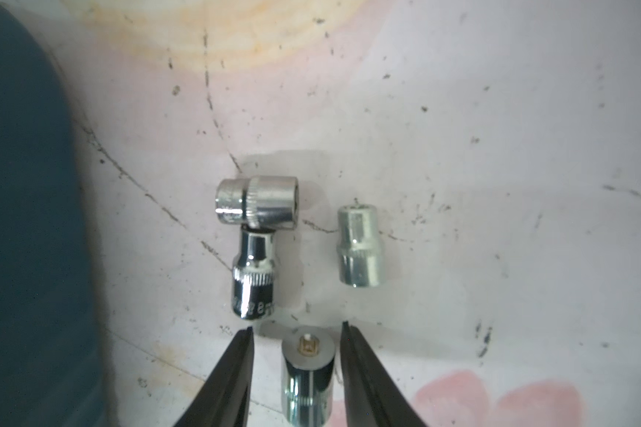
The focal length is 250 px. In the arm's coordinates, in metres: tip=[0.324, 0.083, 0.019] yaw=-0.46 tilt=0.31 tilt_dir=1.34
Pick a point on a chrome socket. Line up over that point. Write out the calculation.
Chrome socket: pixel (307, 376)
Spot straight below the gripper: (295, 342)
Gap right in the picture ≈ 0.004 m
Gap up in the picture ≈ -0.002 m
Picture right, in the arm's axes = (cos(yaw), sin(yaw)) = (cos(-0.46), sin(-0.46)) = (0.896, -0.444)
Picture up, in the arm's axes = (-sin(yaw), cos(yaw)) = (0.444, 0.896)
Move = gap right * picture right + gap up * picture up = 0.004 * (0.896, -0.444) + (-0.002) * (0.444, 0.896) = (0.003, -0.004) m
Goal = tip + move = (0.324, 0.083) + (0.003, -0.004) = (0.327, 0.079) m
Distance to move = sqrt(0.003^2 + (-0.004)^2) = 0.005 m
Lined up before the move (within 0.02 m)? 0.005 < 0.02, so yes
